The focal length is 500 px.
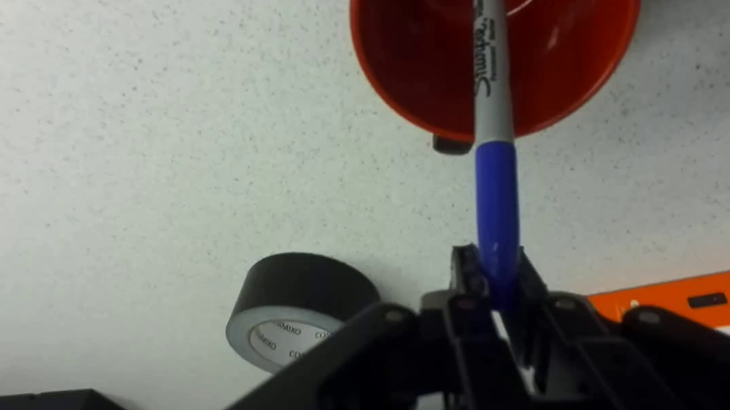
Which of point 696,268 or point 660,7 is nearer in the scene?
point 660,7

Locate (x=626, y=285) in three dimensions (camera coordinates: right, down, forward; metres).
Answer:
(0.190, 0.059, 0.352)

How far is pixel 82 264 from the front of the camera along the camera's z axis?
43.7cm

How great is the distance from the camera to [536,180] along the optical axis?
0.980 ft

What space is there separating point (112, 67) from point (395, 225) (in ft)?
0.64

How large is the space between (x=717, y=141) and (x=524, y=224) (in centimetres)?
11.7

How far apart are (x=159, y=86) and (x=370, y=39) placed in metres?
0.17

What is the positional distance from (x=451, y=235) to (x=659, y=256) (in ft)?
0.47

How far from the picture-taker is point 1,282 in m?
0.48

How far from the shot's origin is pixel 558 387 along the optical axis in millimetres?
111

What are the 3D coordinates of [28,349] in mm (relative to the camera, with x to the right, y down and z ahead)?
(-374, 162, 577)

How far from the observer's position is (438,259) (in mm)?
364

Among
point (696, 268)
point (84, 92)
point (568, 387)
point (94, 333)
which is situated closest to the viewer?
point (568, 387)

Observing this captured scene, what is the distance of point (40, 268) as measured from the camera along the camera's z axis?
0.45 m

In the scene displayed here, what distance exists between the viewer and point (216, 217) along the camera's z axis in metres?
0.37

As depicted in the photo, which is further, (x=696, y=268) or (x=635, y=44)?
(x=696, y=268)

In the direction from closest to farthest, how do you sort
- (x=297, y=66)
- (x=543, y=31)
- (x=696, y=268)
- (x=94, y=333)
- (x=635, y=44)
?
(x=543, y=31), (x=635, y=44), (x=297, y=66), (x=696, y=268), (x=94, y=333)

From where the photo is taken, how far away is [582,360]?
96 millimetres

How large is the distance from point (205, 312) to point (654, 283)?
376 mm

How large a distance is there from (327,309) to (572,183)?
0.598 ft

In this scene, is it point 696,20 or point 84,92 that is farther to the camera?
point 84,92

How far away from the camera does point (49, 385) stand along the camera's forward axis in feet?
2.13

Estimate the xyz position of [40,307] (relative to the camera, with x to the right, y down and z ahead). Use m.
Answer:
(-0.312, 0.100, 0.501)
